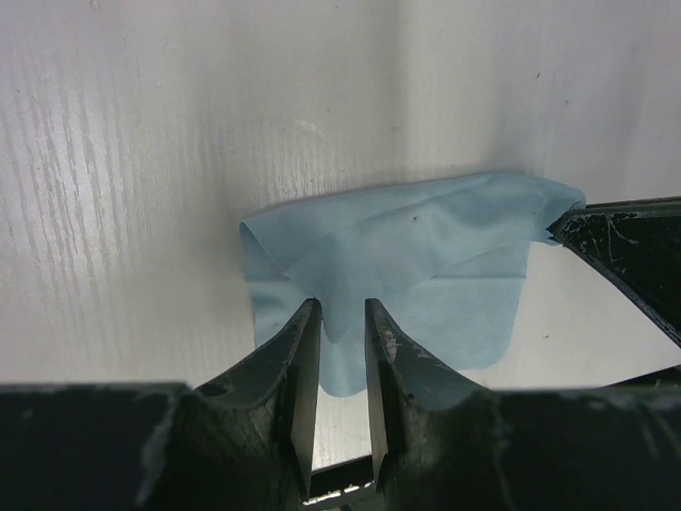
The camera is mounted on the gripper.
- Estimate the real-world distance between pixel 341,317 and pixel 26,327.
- 10.8 cm
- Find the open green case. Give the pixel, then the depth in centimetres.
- no open green case in view
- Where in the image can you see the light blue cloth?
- 415,257
